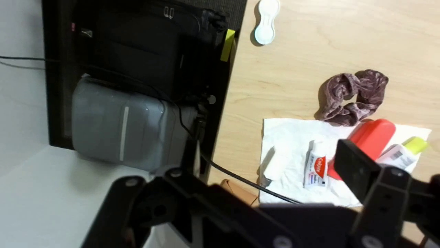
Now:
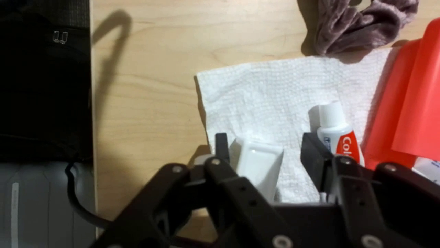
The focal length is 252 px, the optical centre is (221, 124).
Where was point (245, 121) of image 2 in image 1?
[280, 140]
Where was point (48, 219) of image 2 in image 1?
[142, 132]
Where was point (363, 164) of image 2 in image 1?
[326, 170]
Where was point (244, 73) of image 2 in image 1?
[284, 121]
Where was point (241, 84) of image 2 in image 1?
[282, 125]
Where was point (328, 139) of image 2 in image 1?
[313, 157]
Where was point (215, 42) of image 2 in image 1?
[275, 106]
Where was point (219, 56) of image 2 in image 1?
[275, 112]
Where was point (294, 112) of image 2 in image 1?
[303, 140]
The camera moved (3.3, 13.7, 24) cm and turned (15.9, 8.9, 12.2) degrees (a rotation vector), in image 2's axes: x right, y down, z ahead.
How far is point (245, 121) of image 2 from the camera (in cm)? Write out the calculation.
Match in image 1: (280, 140)
Lens distortion: small
Without the rotation = (280, 140) rotated by (-15.9, -8.9, -12.2) degrees = (252, 202)
Parallax in y = 202 - 121 = 81 px
Pixels from centre = 202 - 124 = 78 px
Depth = (focal length * move down - pixels from centre * move ahead) / parallax = (252 * 13.7 - 78 * 24) / 81 = (3452.4 - 1872) / 81 = 1580.4 / 81 = 19.5 cm
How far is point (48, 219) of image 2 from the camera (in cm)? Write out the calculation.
Match in image 1: (142, 132)
Lens distortion: small
Without the rotation = (142, 132) rotated by (-15.9, -8.9, -12.2) degrees = (102, 231)
Parallax in x = 102 - 48 = 54 px
Pixels from centre = 102 - 221 = -119 px
Depth = (focal length * move right - pixels from centre * move ahead) / parallax = (252 * 3.3 - (-119) * 24) / 54 = (831.6 - (-2856)) / 54 = 3687.6 / 54 = 68.3 cm
